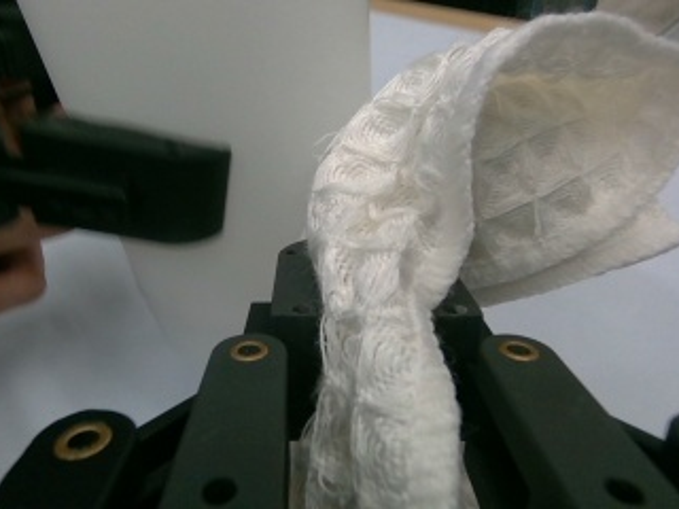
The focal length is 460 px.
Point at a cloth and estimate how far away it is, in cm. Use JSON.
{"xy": [493, 172], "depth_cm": 11.3}
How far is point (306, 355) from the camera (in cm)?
8.0
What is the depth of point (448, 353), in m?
0.081
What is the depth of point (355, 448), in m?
0.064
